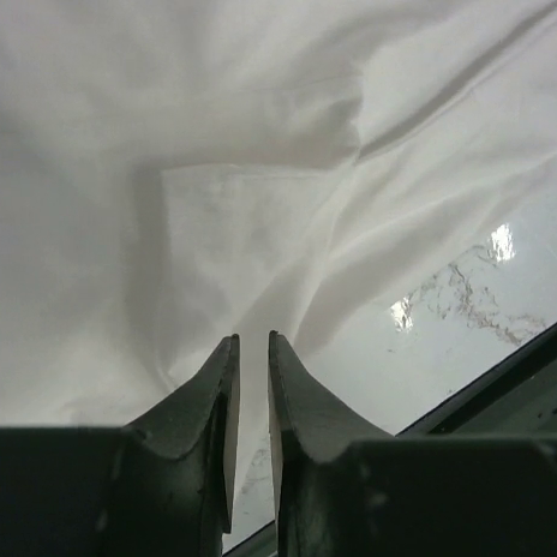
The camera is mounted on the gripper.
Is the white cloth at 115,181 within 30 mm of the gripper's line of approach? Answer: Nope
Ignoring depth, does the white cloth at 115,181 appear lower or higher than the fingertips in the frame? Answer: The white cloth at 115,181 is higher in the frame.
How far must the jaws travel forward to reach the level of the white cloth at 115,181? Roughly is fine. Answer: Estimated 0.05 m.
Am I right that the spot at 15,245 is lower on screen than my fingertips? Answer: Nope.
